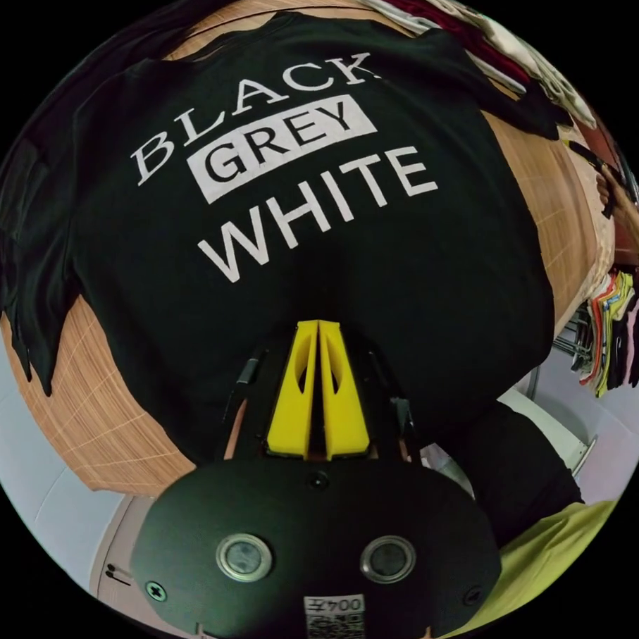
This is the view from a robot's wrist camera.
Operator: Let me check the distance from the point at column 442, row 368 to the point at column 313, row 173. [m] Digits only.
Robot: 0.228
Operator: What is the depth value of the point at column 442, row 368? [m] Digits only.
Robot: 0.191
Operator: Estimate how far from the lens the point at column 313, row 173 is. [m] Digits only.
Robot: 0.138
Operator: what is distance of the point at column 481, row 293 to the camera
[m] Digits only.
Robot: 0.172
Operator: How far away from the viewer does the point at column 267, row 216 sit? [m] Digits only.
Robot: 0.144
